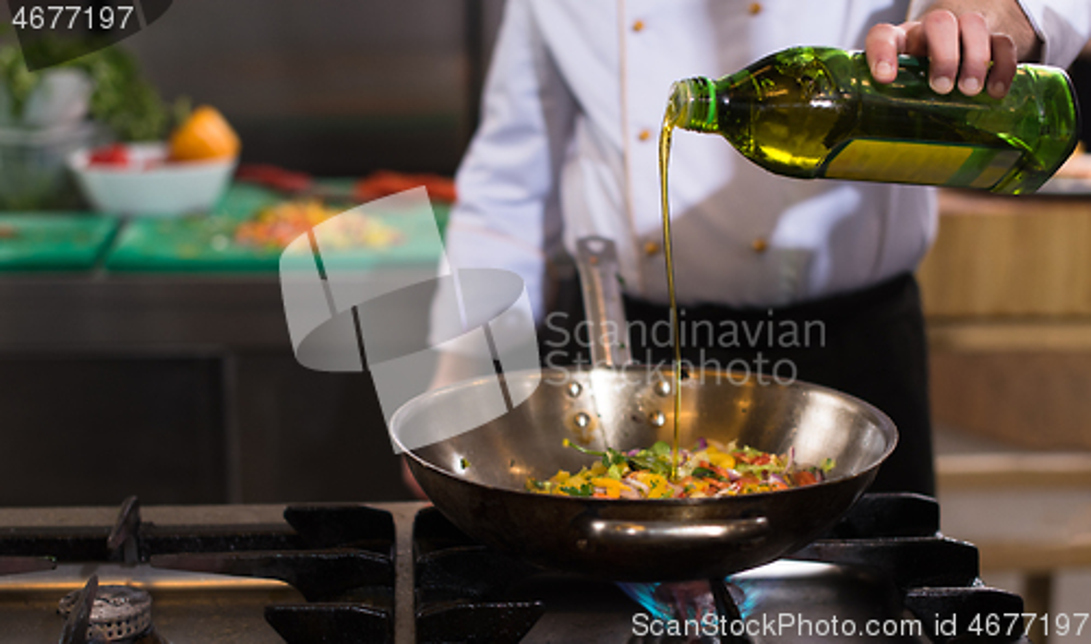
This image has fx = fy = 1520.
<question>Give an estimate of the distance between the green glass bottle seen at column 882, row 123 and the yellow bell pepper seen at column 204, row 138. I need it in feet.</question>
<answer>Approximately 4.4 ft.</answer>
<question>Of the green glass bottle seen at column 882, row 123 and the yellow bell pepper seen at column 204, row 138, which lies nearer to the camera?</question>
<answer>The green glass bottle is closer.</answer>
<question>Along the viewing direction, how far away is the white bowl seen at column 151, row 182? I need it in feet.</question>
<answer>Somewhere near 6.6 ft.</answer>
<question>What's the front-to-back distance from the spot at pixel column 862, row 221 to the spot at pixel column 210, row 25, relative to the camera? I need it in feet.</question>
<answer>Close to 3.2 ft.</answer>
<question>Does the spot at pixel column 496, row 125 appear closer to the camera than the spot at pixel column 841, row 160 in this picture? (Y/N)</question>
<answer>N</answer>
<question>Kindly provide the distance between the spot at pixel column 210, row 25 and the white bowl seen at column 151, row 182. I need it in feet.</question>
<answer>It comes to 1.2 ft.</answer>
